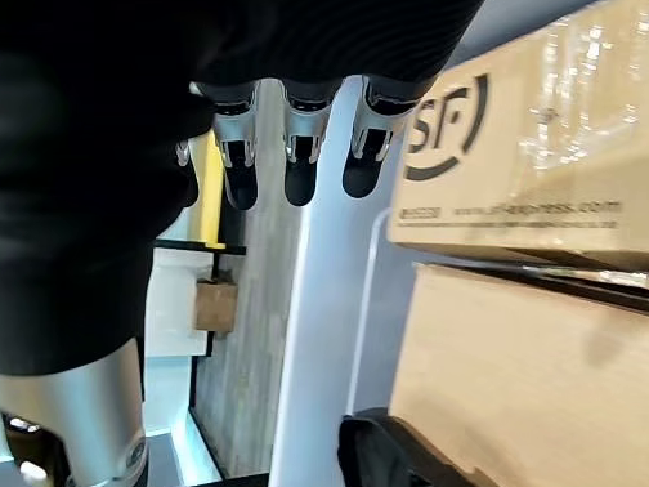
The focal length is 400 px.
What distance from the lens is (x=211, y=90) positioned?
12.0cm

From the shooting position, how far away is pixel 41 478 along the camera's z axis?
6.3cm

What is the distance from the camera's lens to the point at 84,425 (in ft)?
0.201

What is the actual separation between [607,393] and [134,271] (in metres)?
0.278

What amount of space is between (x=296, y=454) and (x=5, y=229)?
1.482ft

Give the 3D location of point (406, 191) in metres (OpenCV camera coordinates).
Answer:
(0.070, -0.045, 0.367)

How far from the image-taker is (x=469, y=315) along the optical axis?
33.7cm

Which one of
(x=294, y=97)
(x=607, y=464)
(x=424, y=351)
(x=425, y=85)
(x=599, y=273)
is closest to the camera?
(x=425, y=85)

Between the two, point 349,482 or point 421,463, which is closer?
point 421,463

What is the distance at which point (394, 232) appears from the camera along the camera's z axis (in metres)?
0.373

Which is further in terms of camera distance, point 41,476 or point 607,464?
point 607,464

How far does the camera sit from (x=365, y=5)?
7.1cm

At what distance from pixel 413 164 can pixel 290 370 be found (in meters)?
0.240

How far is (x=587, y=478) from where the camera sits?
24.8 centimetres

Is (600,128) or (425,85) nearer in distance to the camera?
(425,85)

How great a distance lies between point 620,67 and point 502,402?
0.219m

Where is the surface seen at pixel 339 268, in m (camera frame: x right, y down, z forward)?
(0.015, 0.027, 0.428)

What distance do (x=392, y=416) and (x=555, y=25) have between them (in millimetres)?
334

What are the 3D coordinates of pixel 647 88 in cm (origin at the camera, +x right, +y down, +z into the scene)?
(16.6, -8.0, 23.5)

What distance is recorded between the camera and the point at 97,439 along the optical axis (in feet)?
0.208

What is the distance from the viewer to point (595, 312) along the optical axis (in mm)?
259

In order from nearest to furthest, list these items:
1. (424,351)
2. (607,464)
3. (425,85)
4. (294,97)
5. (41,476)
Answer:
(41,476)
(425,85)
(294,97)
(607,464)
(424,351)
